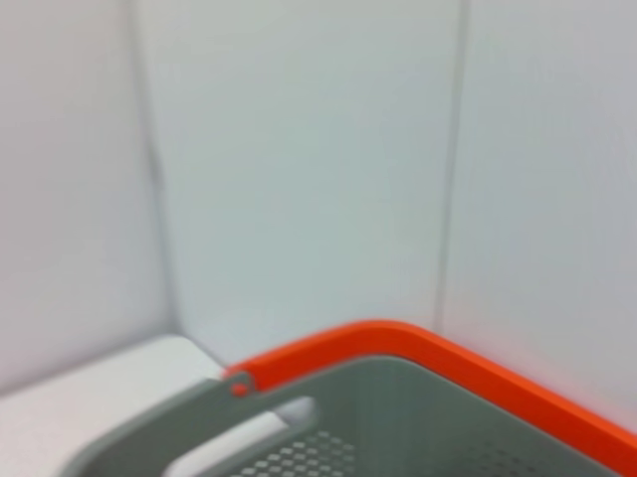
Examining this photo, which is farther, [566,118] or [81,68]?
[81,68]

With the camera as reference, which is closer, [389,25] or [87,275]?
[389,25]

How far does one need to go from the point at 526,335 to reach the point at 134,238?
1.551 ft

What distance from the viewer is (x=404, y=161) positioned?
411 mm

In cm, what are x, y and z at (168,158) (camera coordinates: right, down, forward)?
(-17.0, -9.1, 66.1)

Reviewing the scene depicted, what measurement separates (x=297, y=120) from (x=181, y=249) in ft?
0.965

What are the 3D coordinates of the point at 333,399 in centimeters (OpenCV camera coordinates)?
(0.6, 11.1, 42.1)

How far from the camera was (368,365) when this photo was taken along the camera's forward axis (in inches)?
16.53

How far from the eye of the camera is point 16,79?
562 millimetres

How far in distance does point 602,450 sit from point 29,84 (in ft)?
1.823

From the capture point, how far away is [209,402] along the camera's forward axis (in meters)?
0.357

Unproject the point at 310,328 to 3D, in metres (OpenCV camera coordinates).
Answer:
(-0.014, 0.081, 0.560)

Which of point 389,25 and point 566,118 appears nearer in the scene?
point 566,118

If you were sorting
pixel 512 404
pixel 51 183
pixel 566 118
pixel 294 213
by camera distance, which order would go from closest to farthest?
pixel 566 118 → pixel 512 404 → pixel 294 213 → pixel 51 183

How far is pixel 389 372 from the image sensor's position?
421mm

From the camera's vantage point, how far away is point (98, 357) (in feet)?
2.367

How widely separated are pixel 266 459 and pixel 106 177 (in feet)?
1.244

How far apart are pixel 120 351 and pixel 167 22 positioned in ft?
1.275

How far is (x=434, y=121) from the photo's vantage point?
379 mm

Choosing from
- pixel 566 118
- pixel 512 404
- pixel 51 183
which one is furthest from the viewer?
pixel 51 183

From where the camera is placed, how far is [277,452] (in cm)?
40.8

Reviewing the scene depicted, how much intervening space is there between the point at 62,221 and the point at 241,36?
0.292m

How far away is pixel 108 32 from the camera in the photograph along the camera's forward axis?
59.4 cm
